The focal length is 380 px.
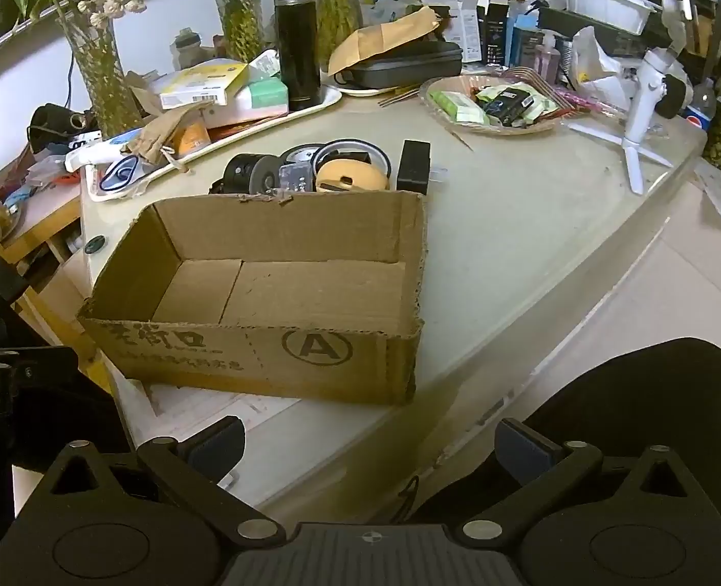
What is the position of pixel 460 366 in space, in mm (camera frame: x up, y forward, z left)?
(-54, 274, -74)

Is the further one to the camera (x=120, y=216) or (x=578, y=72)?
(x=578, y=72)

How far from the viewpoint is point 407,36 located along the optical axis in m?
0.518

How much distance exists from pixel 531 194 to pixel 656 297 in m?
0.864

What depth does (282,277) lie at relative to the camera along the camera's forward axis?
1.060ft

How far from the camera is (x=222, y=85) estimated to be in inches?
18.49

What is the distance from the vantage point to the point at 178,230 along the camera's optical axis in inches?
12.46

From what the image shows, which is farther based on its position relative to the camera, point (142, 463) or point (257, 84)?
point (257, 84)

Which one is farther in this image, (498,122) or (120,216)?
(498,122)

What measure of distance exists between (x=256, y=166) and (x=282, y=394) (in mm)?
230

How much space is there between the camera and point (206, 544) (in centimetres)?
4.7

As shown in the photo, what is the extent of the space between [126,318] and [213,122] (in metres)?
0.378

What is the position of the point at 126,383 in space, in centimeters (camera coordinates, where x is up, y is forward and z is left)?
(-6.9, 26.6, 19.2)

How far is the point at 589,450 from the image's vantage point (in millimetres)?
75

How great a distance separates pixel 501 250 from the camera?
349mm

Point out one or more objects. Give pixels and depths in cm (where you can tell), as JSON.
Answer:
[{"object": "white tripod", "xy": [637, 126], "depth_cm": 43.7}, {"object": "black flask", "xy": [298, 39], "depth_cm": 49.7}, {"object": "round ring", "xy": [351, 152]}, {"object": "black block", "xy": [413, 167], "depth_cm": 34.3}, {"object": "pale table", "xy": [520, 229], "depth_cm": 37.0}]

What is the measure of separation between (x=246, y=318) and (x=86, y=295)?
78.4 cm

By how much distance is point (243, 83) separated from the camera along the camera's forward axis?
52.2cm
